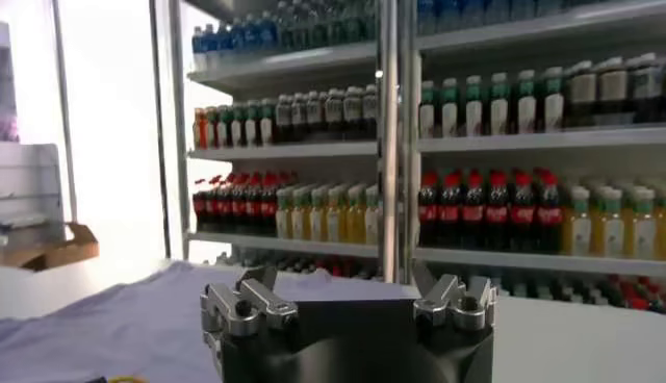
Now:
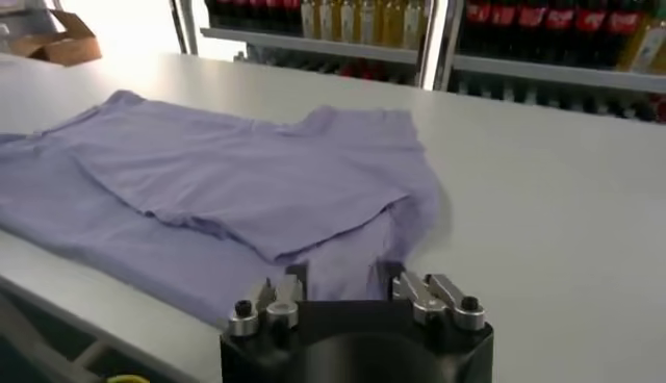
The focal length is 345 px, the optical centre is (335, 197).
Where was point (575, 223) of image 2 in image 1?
out of view
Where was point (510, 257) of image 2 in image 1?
out of view
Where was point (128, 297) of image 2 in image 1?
out of view
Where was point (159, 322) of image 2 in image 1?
out of view
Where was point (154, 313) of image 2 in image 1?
out of view
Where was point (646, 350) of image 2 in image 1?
out of view
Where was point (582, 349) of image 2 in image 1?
out of view
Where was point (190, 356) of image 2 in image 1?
out of view
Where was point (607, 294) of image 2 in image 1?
out of view
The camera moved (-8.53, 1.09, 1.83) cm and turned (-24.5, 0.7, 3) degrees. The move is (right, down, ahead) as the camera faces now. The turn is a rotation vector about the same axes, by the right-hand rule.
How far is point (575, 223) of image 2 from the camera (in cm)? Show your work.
In image 1: out of view, so can't triangulate
Estimated depth ≈ 35.5 cm
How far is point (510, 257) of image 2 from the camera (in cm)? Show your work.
In image 1: out of view, so can't triangulate
Estimated depth ≈ 32.0 cm
